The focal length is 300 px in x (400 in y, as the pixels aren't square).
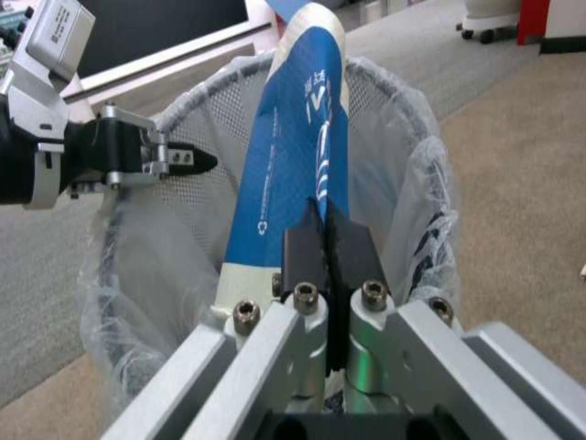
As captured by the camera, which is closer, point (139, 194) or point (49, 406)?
point (139, 194)

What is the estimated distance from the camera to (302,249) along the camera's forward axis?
4.16 inches

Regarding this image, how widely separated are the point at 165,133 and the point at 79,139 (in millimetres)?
60

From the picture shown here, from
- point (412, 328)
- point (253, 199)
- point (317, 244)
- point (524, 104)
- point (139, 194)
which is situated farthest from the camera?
point (524, 104)

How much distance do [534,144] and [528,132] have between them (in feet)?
0.23

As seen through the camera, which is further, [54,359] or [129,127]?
[54,359]

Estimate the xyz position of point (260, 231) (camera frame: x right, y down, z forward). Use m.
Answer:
(-0.019, 0.004, 0.157)

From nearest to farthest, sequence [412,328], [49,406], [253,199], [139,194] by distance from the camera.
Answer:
1. [412,328]
2. [253,199]
3. [139,194]
4. [49,406]

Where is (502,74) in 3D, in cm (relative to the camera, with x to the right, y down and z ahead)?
(93.2, -50.0, 132.9)

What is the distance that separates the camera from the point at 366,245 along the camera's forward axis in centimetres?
11.0

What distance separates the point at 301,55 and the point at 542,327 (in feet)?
1.73

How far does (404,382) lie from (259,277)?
0.286ft

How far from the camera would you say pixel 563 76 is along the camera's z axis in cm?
114.4

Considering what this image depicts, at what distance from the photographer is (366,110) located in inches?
9.68

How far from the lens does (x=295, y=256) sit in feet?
0.34

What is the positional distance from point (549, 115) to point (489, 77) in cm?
44.9

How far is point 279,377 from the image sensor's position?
0.229 ft

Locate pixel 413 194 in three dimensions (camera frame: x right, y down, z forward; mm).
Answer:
(83, -14, 208)

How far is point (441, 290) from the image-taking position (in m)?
0.17

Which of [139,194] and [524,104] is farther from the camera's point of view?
[524,104]

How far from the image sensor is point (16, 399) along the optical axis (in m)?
0.58

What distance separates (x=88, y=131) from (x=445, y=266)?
241 mm

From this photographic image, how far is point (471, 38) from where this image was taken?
194.6 centimetres
